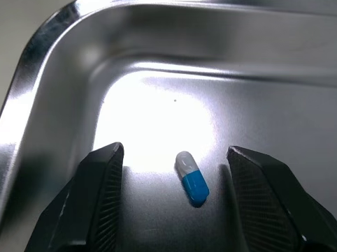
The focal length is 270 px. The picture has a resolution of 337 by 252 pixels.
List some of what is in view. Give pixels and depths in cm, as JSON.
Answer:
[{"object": "blue-white capsule", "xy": [191, 178], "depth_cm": 10.5}]

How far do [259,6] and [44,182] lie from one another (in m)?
0.108

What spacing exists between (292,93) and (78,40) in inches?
3.77

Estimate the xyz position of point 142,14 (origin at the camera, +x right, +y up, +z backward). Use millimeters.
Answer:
(-11, 46, -114)

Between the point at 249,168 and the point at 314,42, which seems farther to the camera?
the point at 314,42

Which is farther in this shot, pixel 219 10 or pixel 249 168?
pixel 219 10

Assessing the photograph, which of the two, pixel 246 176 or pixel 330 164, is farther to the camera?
pixel 330 164

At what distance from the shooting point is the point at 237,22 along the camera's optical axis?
4.61 inches

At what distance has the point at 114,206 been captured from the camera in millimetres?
88

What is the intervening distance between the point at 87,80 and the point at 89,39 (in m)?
0.017

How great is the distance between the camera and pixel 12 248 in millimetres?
76

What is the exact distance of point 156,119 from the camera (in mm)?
119

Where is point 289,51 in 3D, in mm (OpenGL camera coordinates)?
(53, 32, -122)

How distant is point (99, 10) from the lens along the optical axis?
0.109m

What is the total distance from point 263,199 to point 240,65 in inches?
2.79

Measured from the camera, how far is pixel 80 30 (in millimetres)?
109

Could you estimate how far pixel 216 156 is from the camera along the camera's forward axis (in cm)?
11.4

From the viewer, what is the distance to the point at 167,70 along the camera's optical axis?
12.8 cm
